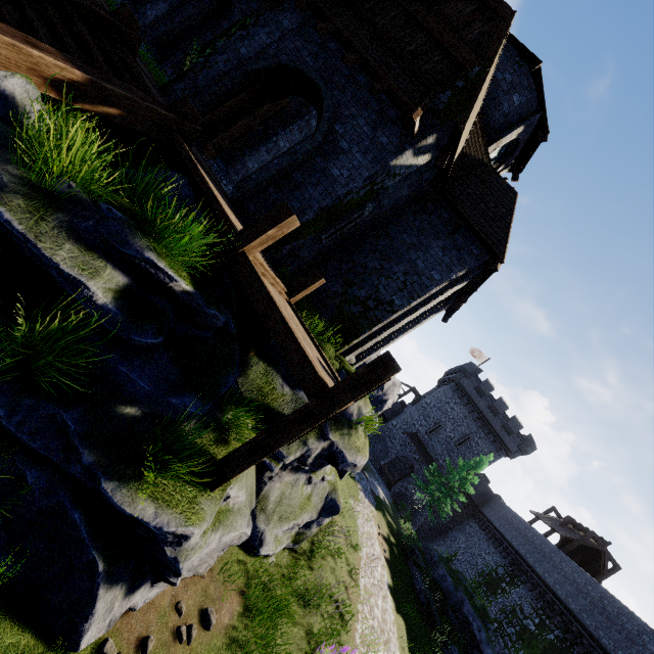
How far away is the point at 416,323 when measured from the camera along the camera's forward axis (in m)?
14.8

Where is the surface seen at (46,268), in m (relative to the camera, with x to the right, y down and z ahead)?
(-2.93, -0.61, 3.41)

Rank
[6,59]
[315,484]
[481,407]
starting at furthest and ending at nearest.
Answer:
[481,407], [315,484], [6,59]

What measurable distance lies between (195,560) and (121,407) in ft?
7.77

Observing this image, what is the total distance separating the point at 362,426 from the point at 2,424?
7.60m

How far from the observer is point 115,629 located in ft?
14.0

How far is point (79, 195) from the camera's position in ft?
12.1

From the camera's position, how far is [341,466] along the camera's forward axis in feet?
29.8

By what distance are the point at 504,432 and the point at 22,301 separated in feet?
144

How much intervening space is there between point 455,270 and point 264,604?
10.0 m

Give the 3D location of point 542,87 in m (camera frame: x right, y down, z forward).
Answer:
(7.92, -8.83, 12.05)

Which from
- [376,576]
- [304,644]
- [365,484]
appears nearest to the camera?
[304,644]

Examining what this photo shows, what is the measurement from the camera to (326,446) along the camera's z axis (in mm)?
8516

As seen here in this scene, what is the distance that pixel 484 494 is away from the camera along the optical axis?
39562mm

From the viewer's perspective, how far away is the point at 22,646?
3.40m

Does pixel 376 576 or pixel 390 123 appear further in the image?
pixel 376 576

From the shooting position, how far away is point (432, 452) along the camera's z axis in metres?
39.1

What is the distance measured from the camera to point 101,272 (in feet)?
12.4

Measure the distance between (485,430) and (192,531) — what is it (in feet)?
135

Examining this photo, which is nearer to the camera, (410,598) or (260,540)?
(260,540)

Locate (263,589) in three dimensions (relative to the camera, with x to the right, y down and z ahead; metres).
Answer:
(-1.44, 5.92, 7.39)

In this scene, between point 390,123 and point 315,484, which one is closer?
point 390,123

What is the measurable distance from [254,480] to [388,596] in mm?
13443
